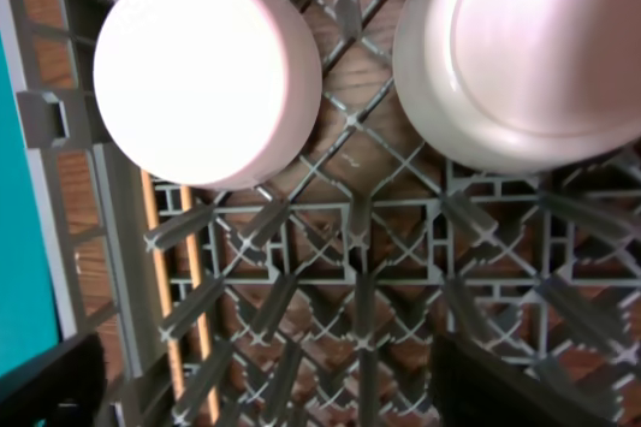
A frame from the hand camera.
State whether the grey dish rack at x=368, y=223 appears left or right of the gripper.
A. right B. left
A. right
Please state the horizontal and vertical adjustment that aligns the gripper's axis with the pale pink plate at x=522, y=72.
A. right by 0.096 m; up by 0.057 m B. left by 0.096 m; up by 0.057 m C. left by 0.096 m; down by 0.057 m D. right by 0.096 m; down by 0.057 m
A. right by 0.096 m; up by 0.057 m
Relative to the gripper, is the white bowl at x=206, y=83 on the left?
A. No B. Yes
B. Yes
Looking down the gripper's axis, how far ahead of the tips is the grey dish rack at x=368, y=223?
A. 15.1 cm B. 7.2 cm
A. 15.1 cm
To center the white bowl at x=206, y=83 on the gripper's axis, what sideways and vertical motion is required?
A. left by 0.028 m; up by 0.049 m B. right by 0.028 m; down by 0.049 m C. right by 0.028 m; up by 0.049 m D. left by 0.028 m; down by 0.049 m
A. left by 0.028 m; up by 0.049 m
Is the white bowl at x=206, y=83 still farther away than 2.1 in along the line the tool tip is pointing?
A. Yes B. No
A. Yes
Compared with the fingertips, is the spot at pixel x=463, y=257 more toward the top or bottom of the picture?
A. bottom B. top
B. top
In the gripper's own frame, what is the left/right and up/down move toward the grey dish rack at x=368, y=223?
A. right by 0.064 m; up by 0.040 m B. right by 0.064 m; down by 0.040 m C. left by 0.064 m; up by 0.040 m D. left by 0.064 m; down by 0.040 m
B. right by 0.064 m; down by 0.040 m
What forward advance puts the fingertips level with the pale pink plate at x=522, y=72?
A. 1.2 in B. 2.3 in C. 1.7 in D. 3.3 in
D. 3.3 in
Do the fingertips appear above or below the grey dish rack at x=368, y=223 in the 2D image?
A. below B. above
A. below
